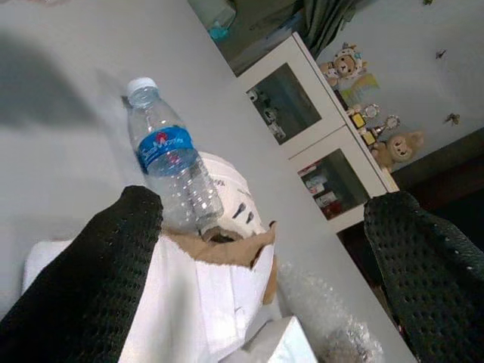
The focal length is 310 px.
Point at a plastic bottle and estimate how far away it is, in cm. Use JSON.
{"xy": [170, 178], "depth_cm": 26.7}
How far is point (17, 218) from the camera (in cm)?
16.4
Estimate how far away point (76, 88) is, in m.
0.253
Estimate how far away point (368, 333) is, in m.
0.309
